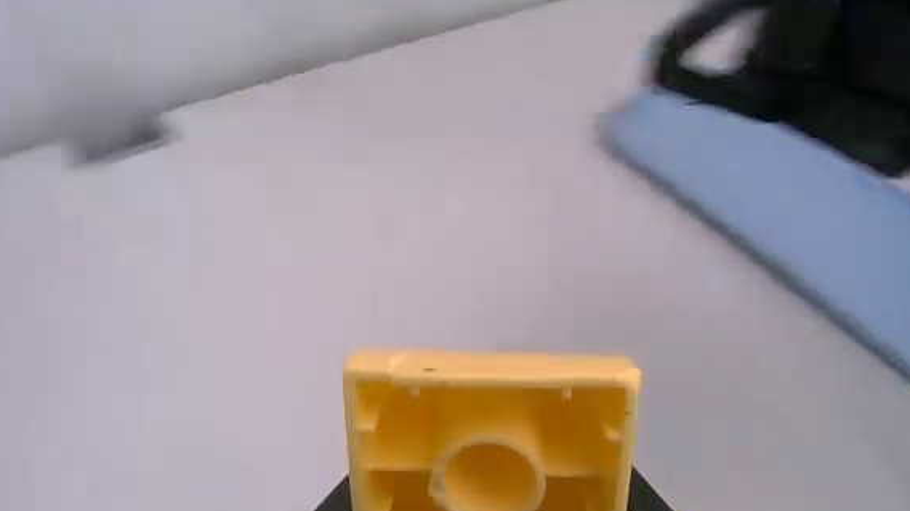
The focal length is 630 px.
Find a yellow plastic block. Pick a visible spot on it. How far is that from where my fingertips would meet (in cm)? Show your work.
Where the fingertips would meet: at (488, 499), depth ≈ 9.5 cm
Yellow plastic block: at (491, 458), depth ≈ 7.8 cm
Forward = object depth - fingertip depth = 7.8 - 9.5 = -1.7 cm
Right of the fingertips ≈ 0.0 cm
Down from the fingertips ≈ -1.1 cm
Total distance = √(forward² + right² + down²) = √((-1.7)² + 0.0² + (-1.1)²) = 2.0 cm
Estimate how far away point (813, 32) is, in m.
0.21
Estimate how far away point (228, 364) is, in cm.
33.7
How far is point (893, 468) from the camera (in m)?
0.43
